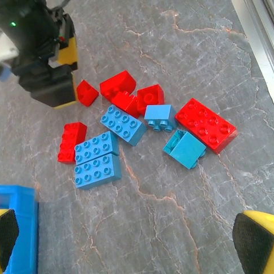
Determine whether the long red brick at <206, 125> is wider than 80 mm. Write 1 for yes and 0 for no.

0

Guess the length of the long red brick at <206, 125>. In millimeters, please.

66

